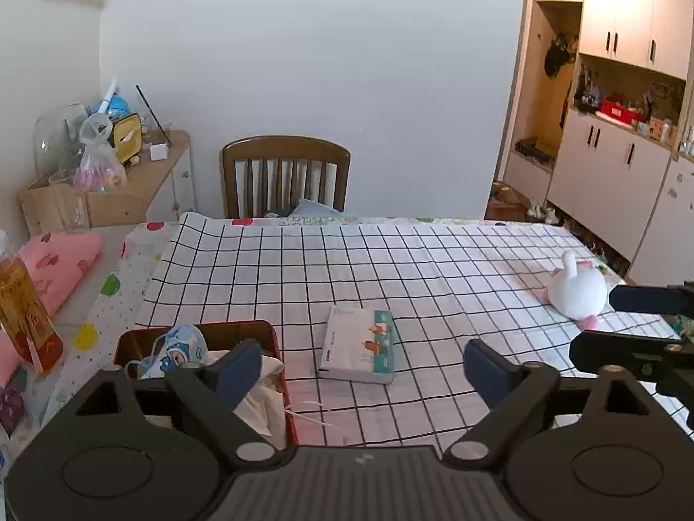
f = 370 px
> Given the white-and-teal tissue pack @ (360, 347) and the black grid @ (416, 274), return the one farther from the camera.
black grid
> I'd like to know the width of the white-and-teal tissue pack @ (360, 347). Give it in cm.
8.6
